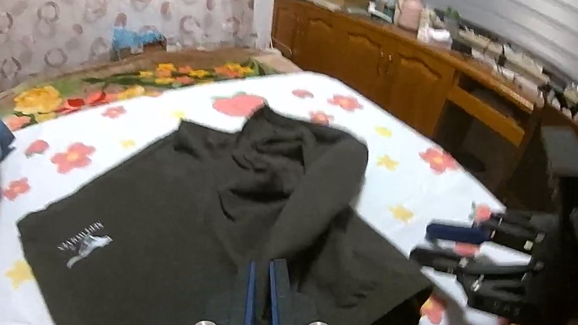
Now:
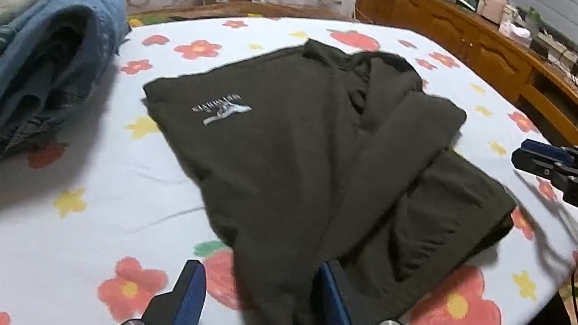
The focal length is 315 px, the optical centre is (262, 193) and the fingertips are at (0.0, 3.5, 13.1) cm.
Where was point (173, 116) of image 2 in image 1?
[42, 258]
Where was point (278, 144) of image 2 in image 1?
[139, 281]
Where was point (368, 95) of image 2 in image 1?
[243, 191]
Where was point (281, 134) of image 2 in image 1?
[143, 267]
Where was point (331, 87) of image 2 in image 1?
[199, 191]
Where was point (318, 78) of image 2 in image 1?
[185, 181]
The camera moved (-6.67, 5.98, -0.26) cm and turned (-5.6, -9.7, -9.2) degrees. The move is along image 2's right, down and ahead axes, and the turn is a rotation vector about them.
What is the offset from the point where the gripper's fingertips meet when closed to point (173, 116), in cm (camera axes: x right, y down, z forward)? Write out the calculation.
Same point in image 1: (42, 258)
Lens distortion: too large to triangulate
Estimated depth ≈ 21.1 cm
Right of the camera ≈ -6.3 cm
Down from the camera ≈ -5.4 cm
From the fingertips = (right, down, depth) − fingertips = (-6.3, -5.4, 21.1) − (0.0, 3.5, 13.1) = (-6.3, -8.9, 8.0) cm
Between the fingers? no
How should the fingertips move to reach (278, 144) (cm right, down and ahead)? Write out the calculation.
Same point in image 1: (139, 281)
Lens distortion: too large to triangulate
Estimated depth ≈ 19.3 cm
Right of the camera = (x − centre x) × depth / focal length = (278 − 262) × 19.3 / 315 = 1.0 cm
Down from the camera = (y − centre y) × depth / focal length = (144 − 193) × 19.3 / 315 = -3.0 cm
From the fingertips = (right, down, depth) − fingertips = (1.0, -3.0, 19.3) − (0.0, 3.5, 13.1) = (1.0, -6.5, 6.2) cm
Between the fingers? no
